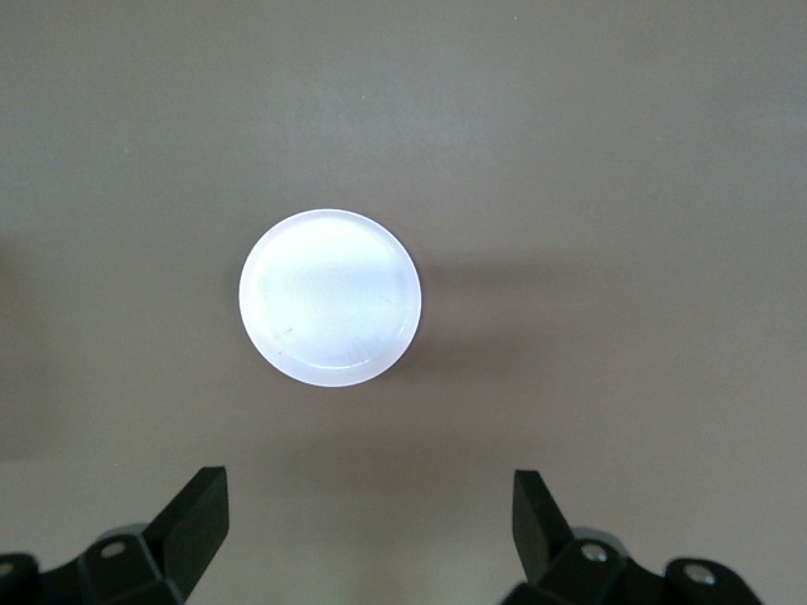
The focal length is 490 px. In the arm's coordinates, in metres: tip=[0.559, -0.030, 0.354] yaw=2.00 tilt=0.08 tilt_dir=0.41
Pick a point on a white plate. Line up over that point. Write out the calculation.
White plate: at (329, 293)
Where the gripper would land: (393, 295)
Error right in the image ≈ -0.065 m
Error up in the image ≈ 0.004 m
Image right, in the arm's axes = (cos(yaw), sin(yaw)) = (cos(2.00), sin(2.00)) = (-0.416, 0.909)
Image up, in the arm's axes = (-sin(yaw), cos(yaw)) = (-0.909, -0.416)
Move = error right · image right + error up · image up = -0.065 · (-0.416, 0.909) + 0.004 · (-0.909, -0.416) = (0.023, -0.061) m
New position = tip + move = (0.559, -0.030) + (0.023, -0.061) = (0.582, -0.091) m
Length of the move = √(0.023² + (-0.061)²) = 0.065 m
Lined up to begin with (within 0.02 m)? 0.065 ≥ 0.02, so no
